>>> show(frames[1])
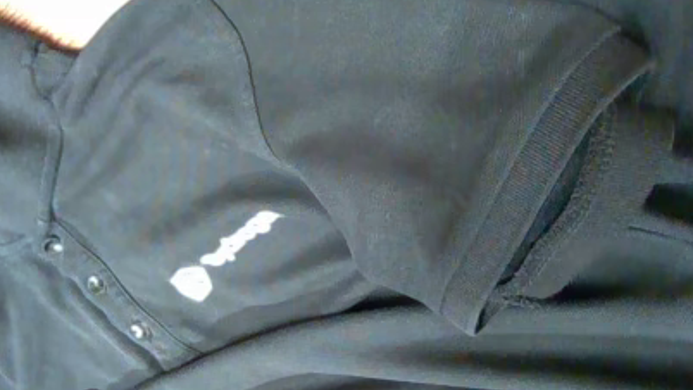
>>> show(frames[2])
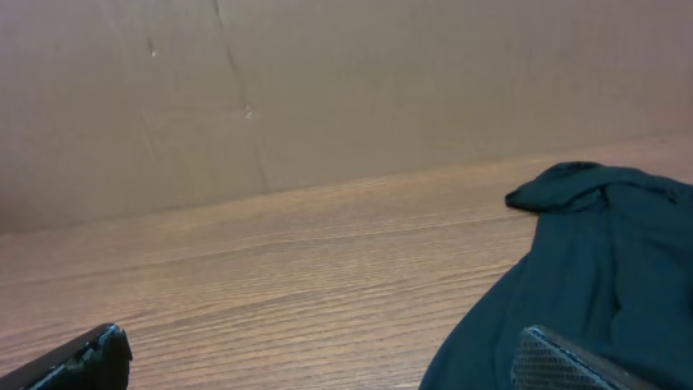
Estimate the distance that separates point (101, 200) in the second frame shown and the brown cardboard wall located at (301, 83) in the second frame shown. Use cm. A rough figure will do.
37cm
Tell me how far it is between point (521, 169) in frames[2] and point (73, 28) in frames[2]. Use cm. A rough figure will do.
63cm
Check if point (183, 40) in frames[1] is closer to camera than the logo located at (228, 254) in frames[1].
yes
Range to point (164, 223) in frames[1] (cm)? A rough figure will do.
30cm
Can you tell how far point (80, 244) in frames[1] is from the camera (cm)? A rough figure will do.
33cm
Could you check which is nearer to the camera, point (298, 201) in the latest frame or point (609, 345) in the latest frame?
point (609, 345) in the latest frame
